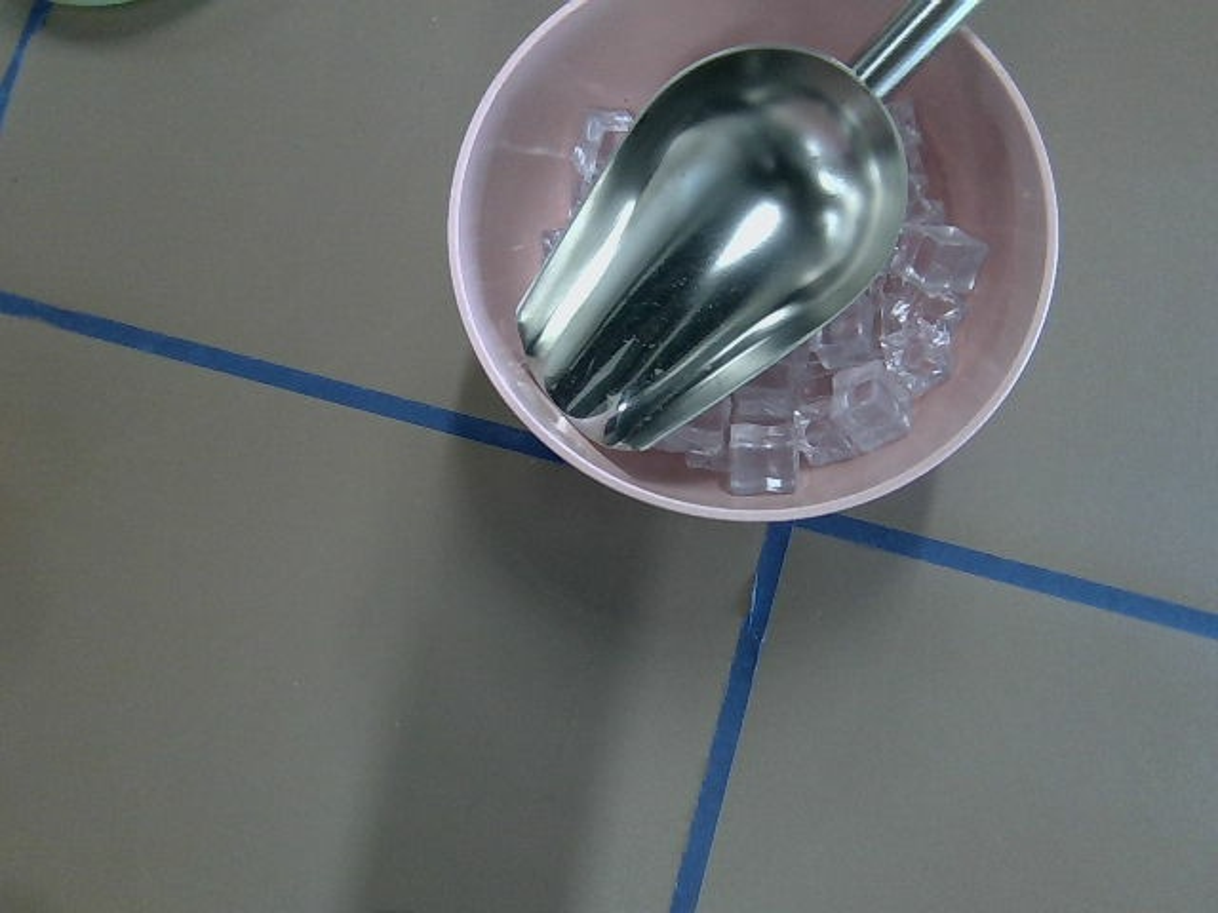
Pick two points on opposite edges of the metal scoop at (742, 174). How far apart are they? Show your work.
Actual size ~ 9.7 cm
Edge pixels: (665, 87), (852, 297)
Apparent size = sqrt((852 - 665)**2 + (297 - 87)**2) = 281 px
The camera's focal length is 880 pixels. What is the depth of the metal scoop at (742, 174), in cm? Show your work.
Depth = focal length * actual size / apparent size = 880 * 9.7 / 281 = 30.4 cm
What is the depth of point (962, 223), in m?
0.33
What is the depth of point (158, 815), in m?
0.37
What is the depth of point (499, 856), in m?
0.36
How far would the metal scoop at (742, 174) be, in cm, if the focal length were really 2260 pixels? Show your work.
Depth = focal length * actual size / apparent size = 2260 * 9.7 / 281 = 78.0 cm
